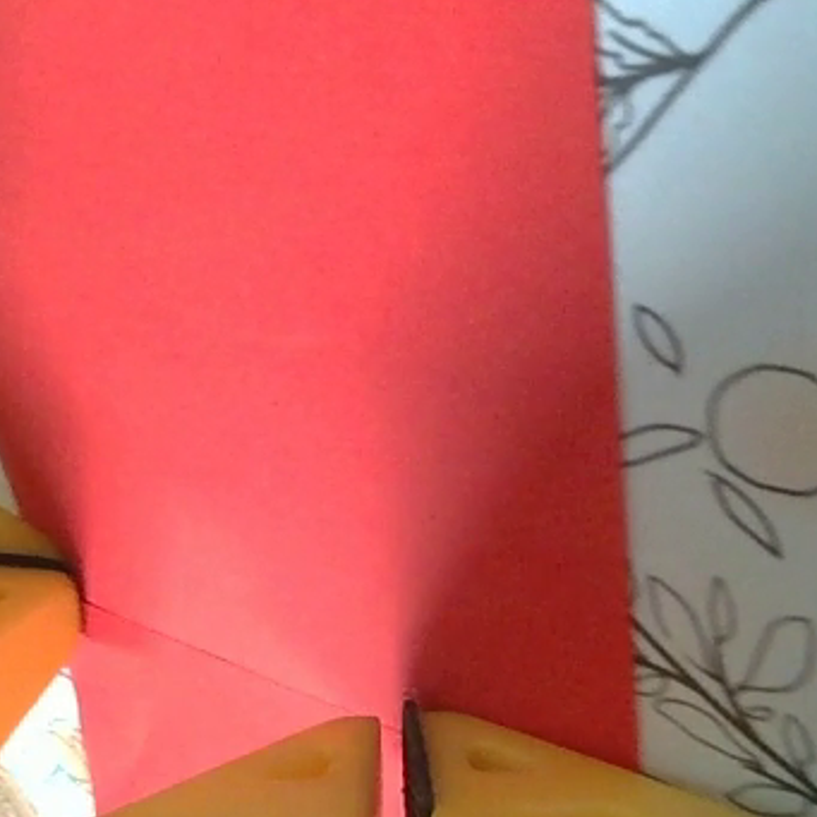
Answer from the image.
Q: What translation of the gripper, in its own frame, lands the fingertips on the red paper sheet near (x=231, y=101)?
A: 0.014 meters left / 0.061 meters up / 0.012 meters forward.
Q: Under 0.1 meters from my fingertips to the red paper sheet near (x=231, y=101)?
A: Yes.
